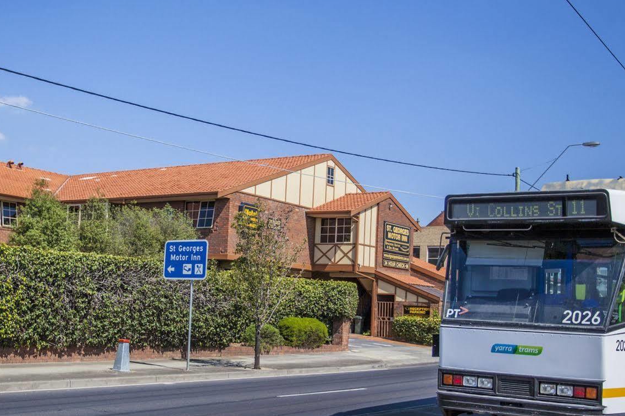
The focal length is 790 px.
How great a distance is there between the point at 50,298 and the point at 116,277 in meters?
2.51

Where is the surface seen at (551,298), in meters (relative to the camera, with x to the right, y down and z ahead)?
(2.96, 1.13, 9.90)

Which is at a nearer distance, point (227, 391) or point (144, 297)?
point (227, 391)

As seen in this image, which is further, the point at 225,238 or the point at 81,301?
the point at 225,238

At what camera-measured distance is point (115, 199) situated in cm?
4029

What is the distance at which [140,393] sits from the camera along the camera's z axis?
16.4 m

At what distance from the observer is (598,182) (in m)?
11.3

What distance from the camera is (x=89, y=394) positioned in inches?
624

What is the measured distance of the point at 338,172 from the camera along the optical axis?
45.8 meters

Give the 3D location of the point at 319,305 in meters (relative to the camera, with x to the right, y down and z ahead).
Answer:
(0.27, 4.18, 33.44)

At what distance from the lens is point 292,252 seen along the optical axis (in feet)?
84.1

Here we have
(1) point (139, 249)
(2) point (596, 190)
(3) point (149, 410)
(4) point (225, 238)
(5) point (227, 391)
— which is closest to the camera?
(2) point (596, 190)

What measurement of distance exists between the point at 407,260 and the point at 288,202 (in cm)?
1005

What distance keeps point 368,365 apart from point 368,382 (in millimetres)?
7521

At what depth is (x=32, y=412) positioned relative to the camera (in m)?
12.6

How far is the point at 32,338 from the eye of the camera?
2066 centimetres

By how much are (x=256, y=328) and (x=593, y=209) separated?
654 inches

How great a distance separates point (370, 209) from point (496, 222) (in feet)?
111

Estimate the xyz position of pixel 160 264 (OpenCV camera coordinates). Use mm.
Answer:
(-4865, 1787, 24776)

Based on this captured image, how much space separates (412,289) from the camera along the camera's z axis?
44.3 m

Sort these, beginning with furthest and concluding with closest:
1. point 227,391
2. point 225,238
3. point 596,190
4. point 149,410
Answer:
point 225,238, point 227,391, point 149,410, point 596,190

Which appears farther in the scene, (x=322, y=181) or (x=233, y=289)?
(x=322, y=181)

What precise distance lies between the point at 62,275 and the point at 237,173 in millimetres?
20189
